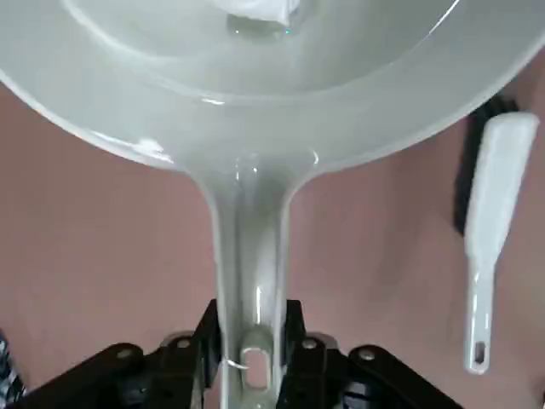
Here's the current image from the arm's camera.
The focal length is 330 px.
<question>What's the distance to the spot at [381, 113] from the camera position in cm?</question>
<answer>13.0 centimeters from the camera.</answer>
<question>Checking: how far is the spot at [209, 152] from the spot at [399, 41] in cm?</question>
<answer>Somewhere around 9.4 centimeters.</answer>
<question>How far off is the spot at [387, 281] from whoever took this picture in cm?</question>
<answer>About 43.1 centimeters.</answer>
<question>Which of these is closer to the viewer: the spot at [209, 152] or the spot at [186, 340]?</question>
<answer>The spot at [186, 340] is nearer.</answer>
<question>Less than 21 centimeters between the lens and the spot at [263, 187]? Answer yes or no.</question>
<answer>Yes.</answer>
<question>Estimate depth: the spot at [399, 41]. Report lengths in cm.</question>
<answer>14.0 centimeters.</answer>
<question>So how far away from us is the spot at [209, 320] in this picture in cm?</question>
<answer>Looks like 12.7 centimeters.</answer>
